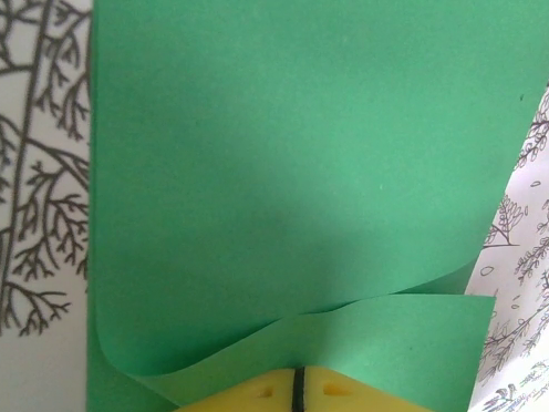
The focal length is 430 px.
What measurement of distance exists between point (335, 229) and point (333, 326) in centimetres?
2.4

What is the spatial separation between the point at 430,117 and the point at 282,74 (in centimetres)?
3.5

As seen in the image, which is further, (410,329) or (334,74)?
(410,329)

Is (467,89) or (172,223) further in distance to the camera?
(467,89)

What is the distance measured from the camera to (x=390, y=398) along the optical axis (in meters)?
0.071

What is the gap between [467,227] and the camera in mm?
105

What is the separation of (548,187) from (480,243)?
30 mm

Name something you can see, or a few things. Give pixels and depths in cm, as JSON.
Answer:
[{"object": "paper", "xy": [294, 129], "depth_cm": 6.8}]

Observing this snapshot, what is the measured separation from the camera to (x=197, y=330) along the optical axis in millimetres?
73

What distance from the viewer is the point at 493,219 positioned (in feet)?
0.363

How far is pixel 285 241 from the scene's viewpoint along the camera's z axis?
0.076 meters

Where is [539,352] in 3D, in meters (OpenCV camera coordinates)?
(0.113, 0.063, 0.176)

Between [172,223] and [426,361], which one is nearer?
[172,223]

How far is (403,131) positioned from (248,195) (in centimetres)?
3.3

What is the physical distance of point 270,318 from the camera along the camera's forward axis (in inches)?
3.19

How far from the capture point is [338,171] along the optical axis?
7.6 cm

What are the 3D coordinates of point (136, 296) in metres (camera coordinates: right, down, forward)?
(-0.020, 0.013, 0.064)

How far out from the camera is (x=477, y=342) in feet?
0.379
